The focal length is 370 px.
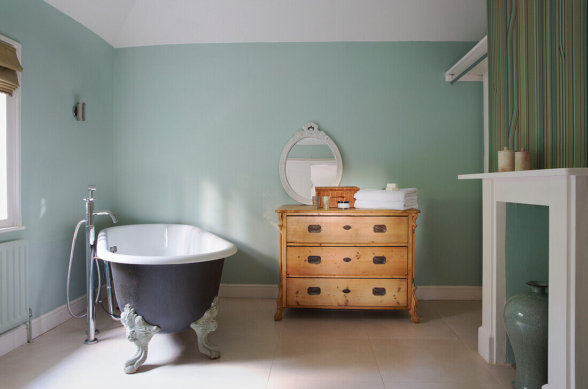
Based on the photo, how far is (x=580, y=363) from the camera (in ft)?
4.90

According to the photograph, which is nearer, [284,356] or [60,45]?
[284,356]

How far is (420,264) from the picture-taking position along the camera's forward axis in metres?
3.40

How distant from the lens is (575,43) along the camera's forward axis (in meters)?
1.63

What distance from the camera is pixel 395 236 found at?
2.82 m

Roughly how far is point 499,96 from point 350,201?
1356 millimetres

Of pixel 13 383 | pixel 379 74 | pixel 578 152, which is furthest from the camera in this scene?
pixel 379 74

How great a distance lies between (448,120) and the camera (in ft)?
11.0

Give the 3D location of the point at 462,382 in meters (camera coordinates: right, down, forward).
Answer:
(0.90, 1.00, 1.96)

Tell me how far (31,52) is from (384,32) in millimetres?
2755

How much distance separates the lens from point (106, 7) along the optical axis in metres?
3.06

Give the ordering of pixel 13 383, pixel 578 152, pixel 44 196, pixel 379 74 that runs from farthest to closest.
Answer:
pixel 379 74 → pixel 44 196 → pixel 13 383 → pixel 578 152

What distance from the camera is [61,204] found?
2.81 metres

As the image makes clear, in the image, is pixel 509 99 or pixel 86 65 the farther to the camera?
pixel 86 65

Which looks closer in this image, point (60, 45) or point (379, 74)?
point (60, 45)

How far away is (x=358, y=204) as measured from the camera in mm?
2955

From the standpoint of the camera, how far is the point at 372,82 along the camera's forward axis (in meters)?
3.36

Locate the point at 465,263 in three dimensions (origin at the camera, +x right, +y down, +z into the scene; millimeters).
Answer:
(1581, 637, 3387)

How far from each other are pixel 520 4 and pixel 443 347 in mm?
2090

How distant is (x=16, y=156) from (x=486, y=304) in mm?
3125

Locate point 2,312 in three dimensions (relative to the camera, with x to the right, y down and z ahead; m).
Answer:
(-1.78, 0.72, 2.25)

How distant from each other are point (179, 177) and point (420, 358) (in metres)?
2.51

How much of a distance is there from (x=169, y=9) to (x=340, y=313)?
2982 mm
